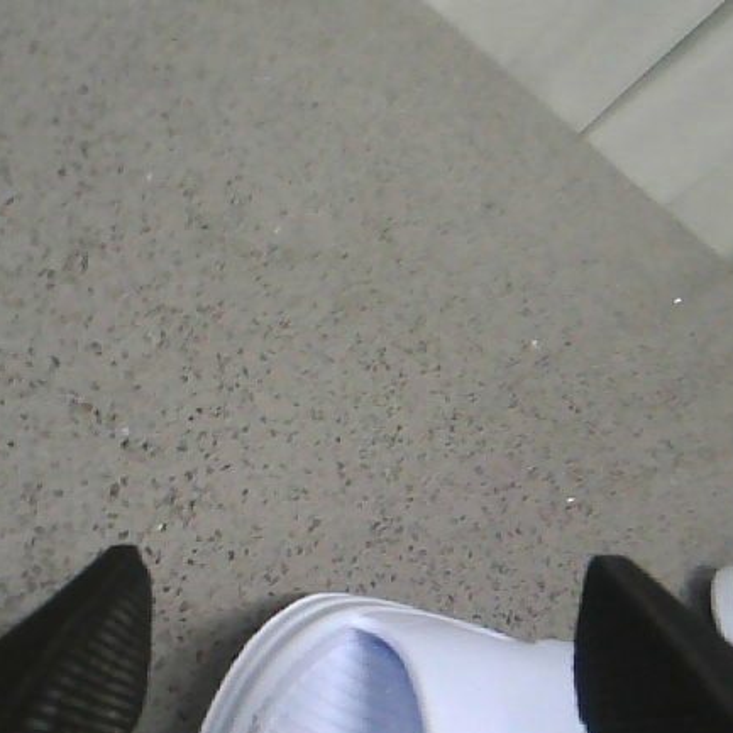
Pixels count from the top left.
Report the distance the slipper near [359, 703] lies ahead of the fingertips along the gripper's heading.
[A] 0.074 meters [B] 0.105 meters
[A]
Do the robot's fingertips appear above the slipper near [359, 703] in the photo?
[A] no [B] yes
[B]
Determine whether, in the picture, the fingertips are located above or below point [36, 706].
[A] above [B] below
[A]
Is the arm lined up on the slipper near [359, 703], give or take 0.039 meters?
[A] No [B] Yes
[A]
